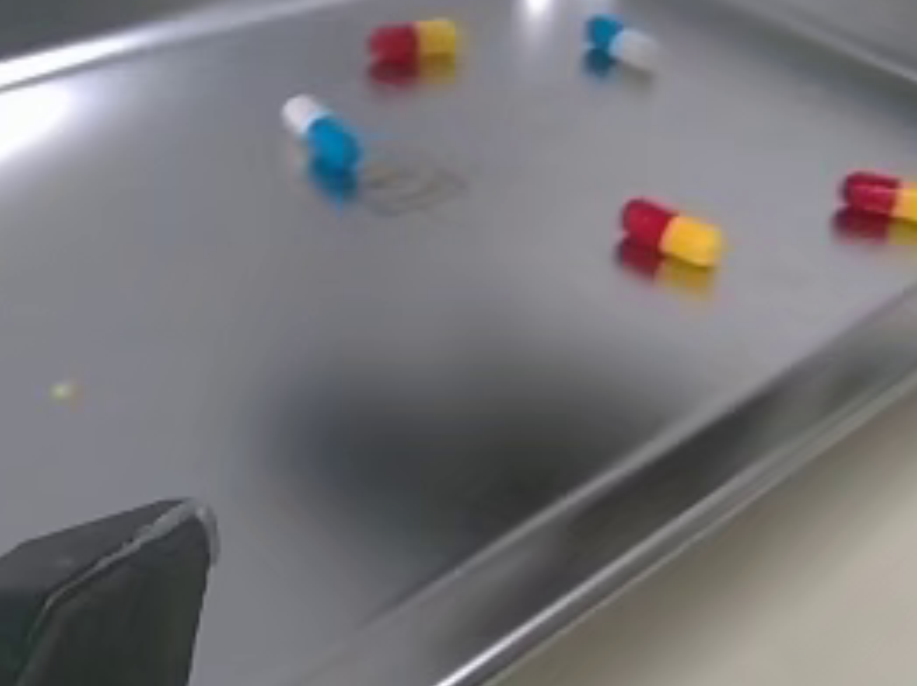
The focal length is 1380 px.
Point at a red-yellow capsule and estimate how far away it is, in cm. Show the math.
Location: (687, 239)
Opposite edges: (621, 214), (719, 252)
Span in pixels = √((719 - 621)² + (252 - 214)²) = 105 px
Real span ≈ 1.9 cm
Distance from the camera = focal length · real span / span in pixels = 1380 · 1.9 / 105 = 25.0 cm
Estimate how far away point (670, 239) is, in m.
0.238
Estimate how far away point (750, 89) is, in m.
0.298
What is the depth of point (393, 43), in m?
0.291
